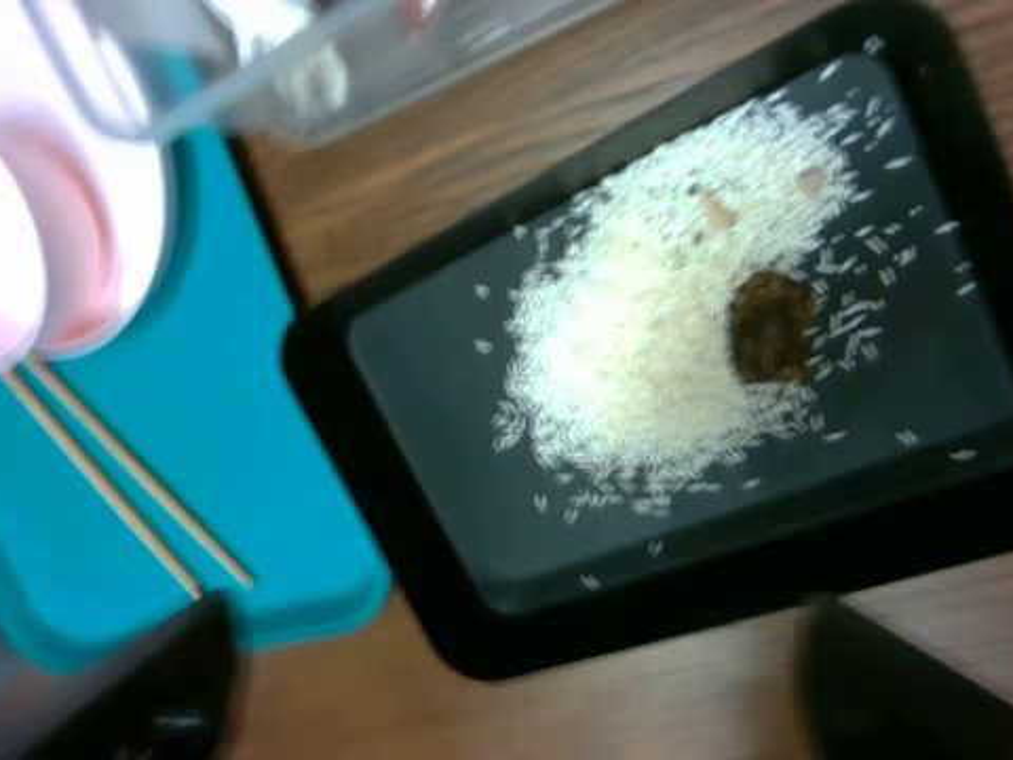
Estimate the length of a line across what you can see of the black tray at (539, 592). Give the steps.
Physical size ~ 19.3 cm
Opposite edges: (597, 146), (776, 606)
Apparent size = sqrt((776 - 597)**2 + (606 - 146)**2) = 494 px
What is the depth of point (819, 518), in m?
0.28
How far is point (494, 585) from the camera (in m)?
0.34
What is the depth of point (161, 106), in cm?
22.6
